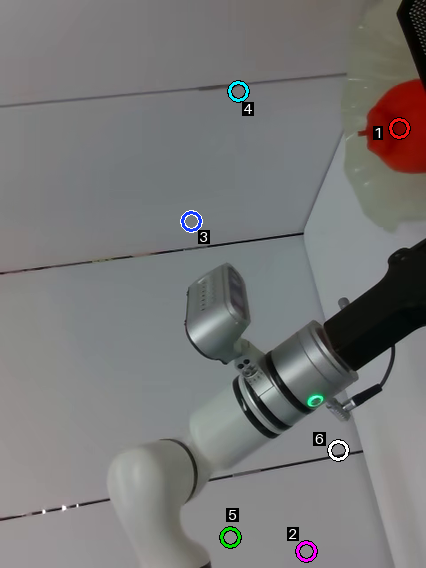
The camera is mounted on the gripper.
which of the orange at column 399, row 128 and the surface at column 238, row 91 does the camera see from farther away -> The surface at column 238, row 91
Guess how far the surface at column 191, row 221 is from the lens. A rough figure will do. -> Around 92 centimetres
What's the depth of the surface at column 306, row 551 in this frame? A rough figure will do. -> Around 81 centimetres
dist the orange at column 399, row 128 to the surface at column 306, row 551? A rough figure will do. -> Around 63 centimetres
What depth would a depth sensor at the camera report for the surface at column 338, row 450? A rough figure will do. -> Around 88 centimetres
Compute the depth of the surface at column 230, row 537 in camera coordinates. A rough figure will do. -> Around 81 centimetres
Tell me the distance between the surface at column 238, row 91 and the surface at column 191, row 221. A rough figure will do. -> Around 30 centimetres
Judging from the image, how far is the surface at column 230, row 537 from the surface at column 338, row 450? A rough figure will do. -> Around 22 centimetres
